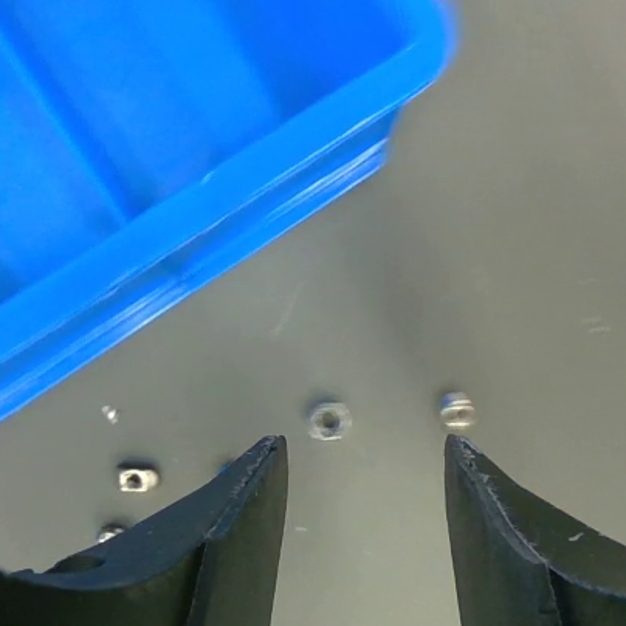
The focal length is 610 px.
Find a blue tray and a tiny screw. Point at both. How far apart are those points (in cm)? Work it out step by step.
Blue tray: at (70, 161), depth ≈ 20.9 cm
Tiny screw: at (132, 479), depth ≈ 21.7 cm
Difference across the image ≈ 11.3 cm
Depth difference = 21.7 − 20.9 = 0.8 cm
Straight-line distance = √(difference across the image² + depth difference²) = √(11.3² + 0.8²) = 11.3 cm
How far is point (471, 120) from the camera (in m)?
0.23
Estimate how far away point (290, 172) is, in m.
0.14
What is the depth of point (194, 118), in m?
0.21
